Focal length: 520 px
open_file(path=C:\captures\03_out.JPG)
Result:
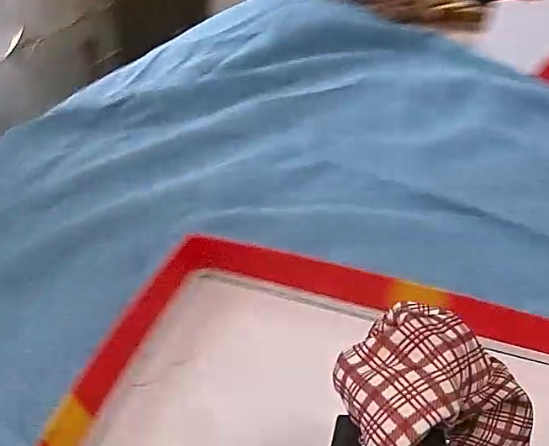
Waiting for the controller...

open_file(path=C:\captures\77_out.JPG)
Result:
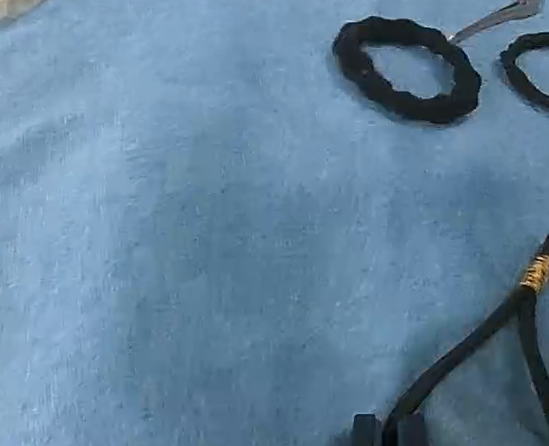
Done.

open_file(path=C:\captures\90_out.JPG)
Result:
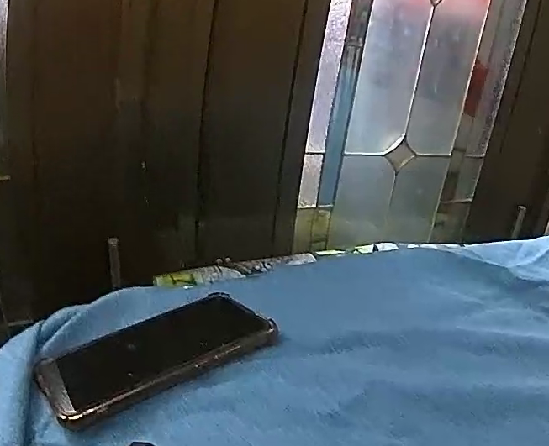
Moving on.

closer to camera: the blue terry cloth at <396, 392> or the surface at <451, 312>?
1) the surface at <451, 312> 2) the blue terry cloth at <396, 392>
2) the blue terry cloth at <396, 392>
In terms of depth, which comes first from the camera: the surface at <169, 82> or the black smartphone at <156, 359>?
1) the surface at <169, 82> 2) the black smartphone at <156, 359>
2) the black smartphone at <156, 359>
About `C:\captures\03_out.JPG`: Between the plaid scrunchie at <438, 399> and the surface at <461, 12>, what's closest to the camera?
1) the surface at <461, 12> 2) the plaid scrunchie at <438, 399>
2) the plaid scrunchie at <438, 399>
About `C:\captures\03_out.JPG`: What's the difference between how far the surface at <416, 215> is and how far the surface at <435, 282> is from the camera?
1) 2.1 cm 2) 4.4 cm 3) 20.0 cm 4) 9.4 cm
2) 4.4 cm
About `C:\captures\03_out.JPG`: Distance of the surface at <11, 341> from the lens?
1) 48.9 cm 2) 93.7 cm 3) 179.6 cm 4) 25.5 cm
4) 25.5 cm
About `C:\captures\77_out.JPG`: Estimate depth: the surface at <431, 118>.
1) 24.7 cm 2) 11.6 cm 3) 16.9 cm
3) 16.9 cm
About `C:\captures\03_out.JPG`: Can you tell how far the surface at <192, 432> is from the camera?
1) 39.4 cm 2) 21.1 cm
2) 21.1 cm
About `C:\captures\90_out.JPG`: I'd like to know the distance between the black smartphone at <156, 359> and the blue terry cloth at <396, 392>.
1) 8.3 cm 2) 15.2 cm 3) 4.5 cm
2) 15.2 cm
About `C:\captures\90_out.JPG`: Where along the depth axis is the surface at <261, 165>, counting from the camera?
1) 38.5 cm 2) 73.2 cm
2) 73.2 cm
